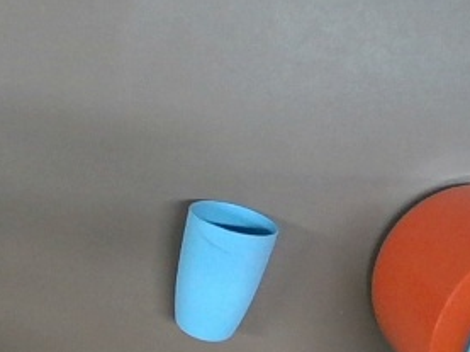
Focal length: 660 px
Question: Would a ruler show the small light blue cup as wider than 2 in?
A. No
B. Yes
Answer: B

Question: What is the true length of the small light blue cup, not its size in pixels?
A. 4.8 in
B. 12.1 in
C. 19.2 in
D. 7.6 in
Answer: A

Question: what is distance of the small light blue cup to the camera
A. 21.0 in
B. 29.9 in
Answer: A

